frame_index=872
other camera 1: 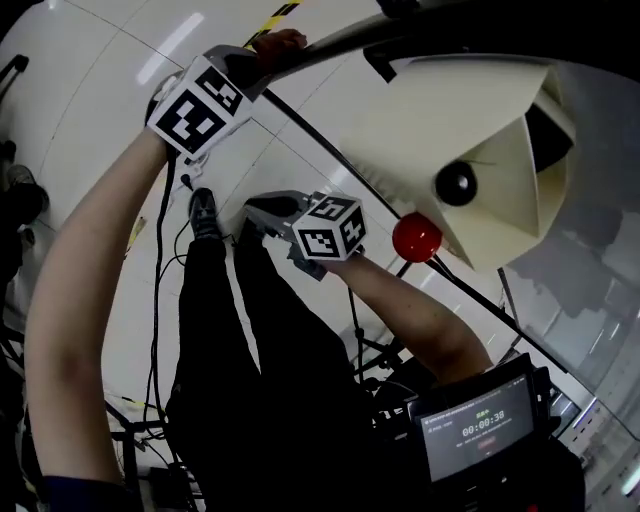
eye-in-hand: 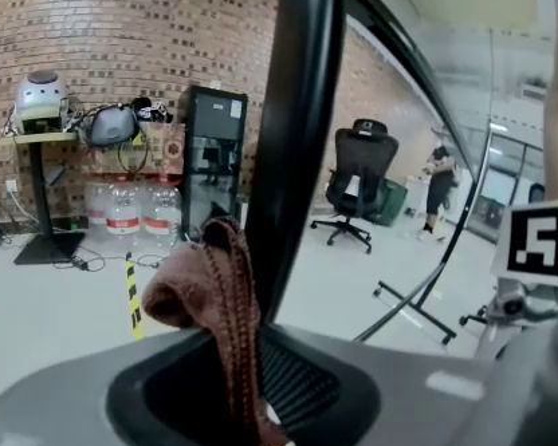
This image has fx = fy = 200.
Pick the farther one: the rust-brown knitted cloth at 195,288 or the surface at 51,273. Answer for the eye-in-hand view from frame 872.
The surface at 51,273

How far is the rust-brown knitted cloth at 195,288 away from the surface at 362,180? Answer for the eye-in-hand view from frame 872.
Approx. 172.2 centimeters

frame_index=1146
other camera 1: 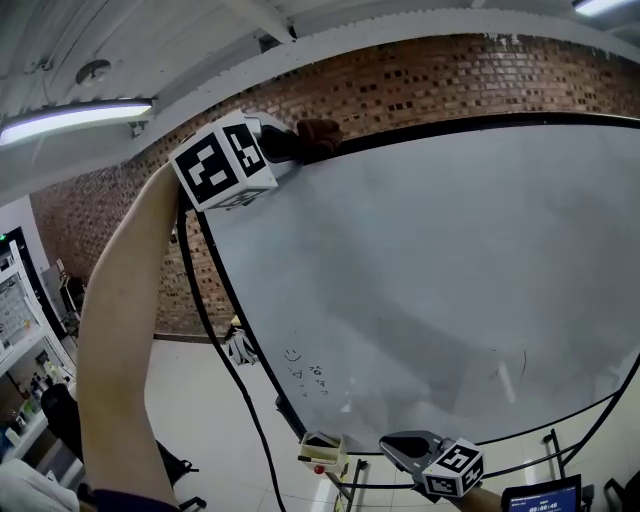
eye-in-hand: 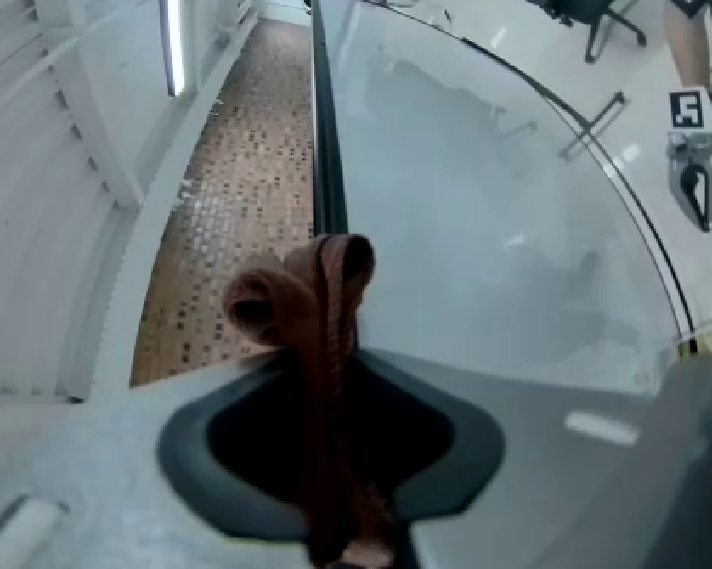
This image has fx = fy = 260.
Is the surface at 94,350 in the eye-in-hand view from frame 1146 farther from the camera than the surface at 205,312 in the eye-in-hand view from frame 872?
Yes

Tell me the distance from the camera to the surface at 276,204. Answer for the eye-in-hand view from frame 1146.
Approx. 190.4 centimeters

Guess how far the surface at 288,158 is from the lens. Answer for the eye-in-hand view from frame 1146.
Approx. 210.7 centimeters

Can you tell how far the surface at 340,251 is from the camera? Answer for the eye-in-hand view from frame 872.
Approx. 174.9 centimeters

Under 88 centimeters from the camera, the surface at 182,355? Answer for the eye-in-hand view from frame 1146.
No

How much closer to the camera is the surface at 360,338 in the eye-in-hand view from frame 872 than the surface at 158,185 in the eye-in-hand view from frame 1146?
111.4 centimeters

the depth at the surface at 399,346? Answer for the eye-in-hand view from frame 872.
Approx. 86.6 centimeters

